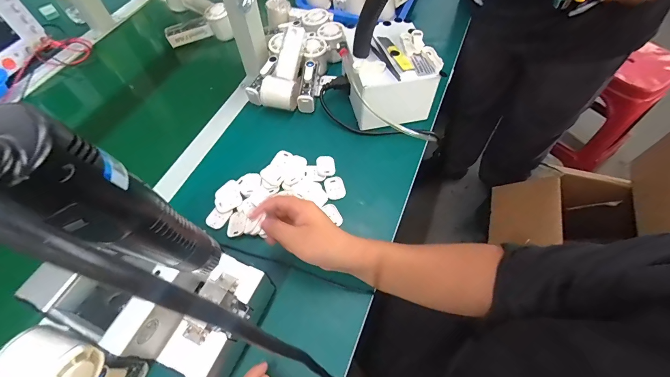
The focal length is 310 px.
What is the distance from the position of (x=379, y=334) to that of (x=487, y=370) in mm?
292

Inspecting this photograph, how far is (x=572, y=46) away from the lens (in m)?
0.640

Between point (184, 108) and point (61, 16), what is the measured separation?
349mm

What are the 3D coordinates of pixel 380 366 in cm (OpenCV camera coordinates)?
(7.7, 30.2, 53.3)

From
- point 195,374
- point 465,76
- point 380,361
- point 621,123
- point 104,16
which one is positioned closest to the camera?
point 195,374

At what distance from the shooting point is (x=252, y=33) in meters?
0.552

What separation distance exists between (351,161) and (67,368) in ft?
1.601

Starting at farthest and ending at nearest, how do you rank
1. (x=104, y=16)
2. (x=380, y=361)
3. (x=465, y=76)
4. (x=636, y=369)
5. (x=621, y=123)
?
(x=621, y=123)
(x=465, y=76)
(x=104, y=16)
(x=380, y=361)
(x=636, y=369)

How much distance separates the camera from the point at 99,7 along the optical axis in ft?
2.296

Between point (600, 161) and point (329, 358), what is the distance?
4.222 feet

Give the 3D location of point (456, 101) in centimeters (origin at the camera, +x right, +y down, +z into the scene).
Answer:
(40.3, -29.1, 104.6)

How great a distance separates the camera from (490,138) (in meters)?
1.078

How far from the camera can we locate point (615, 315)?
20.7 cm

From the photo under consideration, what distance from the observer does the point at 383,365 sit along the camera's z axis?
532 millimetres

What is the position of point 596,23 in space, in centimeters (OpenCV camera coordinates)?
(45.2, -28.5, 54.3)

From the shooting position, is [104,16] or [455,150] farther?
[455,150]

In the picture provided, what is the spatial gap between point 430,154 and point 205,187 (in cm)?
92.2

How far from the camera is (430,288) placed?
1.252 ft

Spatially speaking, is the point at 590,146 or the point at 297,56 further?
the point at 590,146

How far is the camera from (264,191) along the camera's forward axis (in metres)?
0.501

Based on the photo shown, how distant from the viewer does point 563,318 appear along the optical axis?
23.9 centimetres

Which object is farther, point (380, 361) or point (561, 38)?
point (561, 38)

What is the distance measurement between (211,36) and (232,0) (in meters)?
0.233
